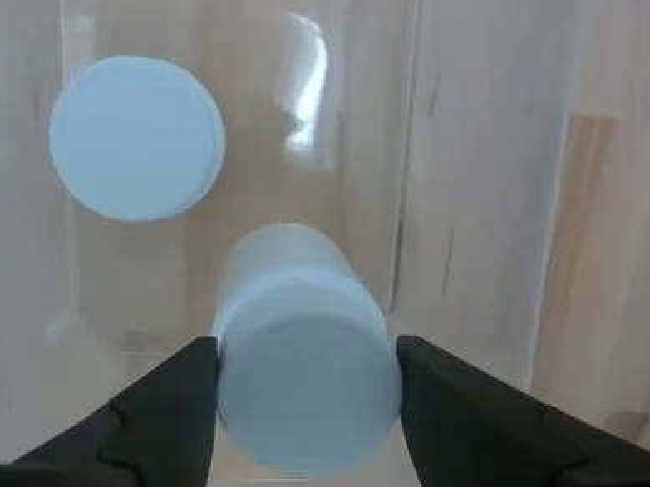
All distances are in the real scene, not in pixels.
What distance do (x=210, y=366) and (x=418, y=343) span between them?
0.04 metres

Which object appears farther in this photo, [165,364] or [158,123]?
[158,123]

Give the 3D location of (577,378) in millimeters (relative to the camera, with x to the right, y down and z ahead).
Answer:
(102, 55, 232)

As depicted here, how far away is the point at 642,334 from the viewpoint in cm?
23.3

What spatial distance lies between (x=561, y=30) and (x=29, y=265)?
207 mm

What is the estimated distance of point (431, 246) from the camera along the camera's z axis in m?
0.21

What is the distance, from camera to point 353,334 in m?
0.10

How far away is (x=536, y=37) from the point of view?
0.20m

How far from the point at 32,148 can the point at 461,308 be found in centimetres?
16.9

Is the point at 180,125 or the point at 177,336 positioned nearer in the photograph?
the point at 180,125

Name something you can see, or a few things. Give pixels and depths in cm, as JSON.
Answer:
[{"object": "pill bottle", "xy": [303, 369], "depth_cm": 10.2}]

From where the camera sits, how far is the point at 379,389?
0.343 feet

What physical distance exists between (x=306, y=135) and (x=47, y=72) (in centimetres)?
9.1

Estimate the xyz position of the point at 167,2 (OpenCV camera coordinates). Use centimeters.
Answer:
(-5.3, -8.0, 17.8)

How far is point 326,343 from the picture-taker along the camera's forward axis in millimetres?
102

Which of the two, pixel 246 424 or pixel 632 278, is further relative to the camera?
pixel 632 278

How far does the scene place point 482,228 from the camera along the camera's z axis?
212mm

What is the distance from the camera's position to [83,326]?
191mm
